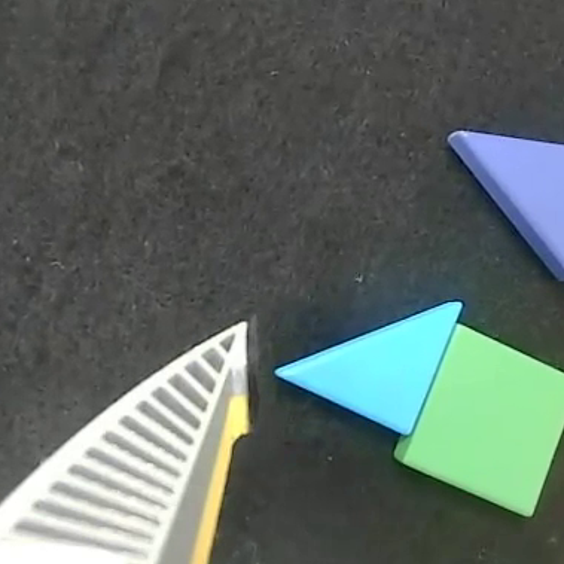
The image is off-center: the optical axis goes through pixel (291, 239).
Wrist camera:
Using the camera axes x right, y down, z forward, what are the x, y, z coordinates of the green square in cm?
(4.4, 4.6, 15.6)
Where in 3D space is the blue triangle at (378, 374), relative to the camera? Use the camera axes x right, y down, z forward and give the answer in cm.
(2.0, 3.0, 15.3)
